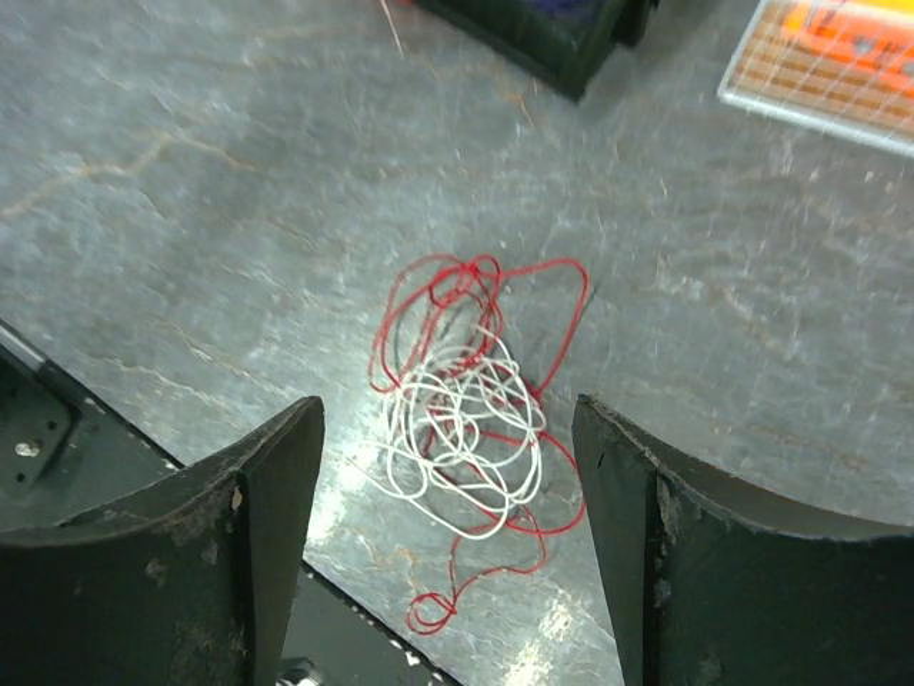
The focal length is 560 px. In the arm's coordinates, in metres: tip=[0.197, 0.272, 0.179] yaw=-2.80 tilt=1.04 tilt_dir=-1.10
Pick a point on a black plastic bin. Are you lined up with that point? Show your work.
Black plastic bin: at (563, 46)
Spot straight below the gripper: (513, 417)
Gap right in the image ≈ 0.036 m
Gap up in the image ≈ 0.185 m
Image right, in the arm's axes = (cos(yaw), sin(yaw)) = (cos(-2.80), sin(-2.80)) = (-0.942, -0.335)
Image up, in the arm's axes = (-sin(yaw), cos(yaw)) = (0.335, -0.942)
Move = gap right * image right + gap up * image up = 0.036 * (-0.942, -0.335) + 0.185 * (0.335, -0.942) = (0.028, -0.186) m
Target = tip + move = (0.197, 0.272) + (0.028, -0.186) = (0.225, 0.086) m
Length of the move = sqrt(0.028^2 + (-0.186)^2) = 0.188 m
Lined up (within 0.02 m)? 0.188 >= 0.02, so no
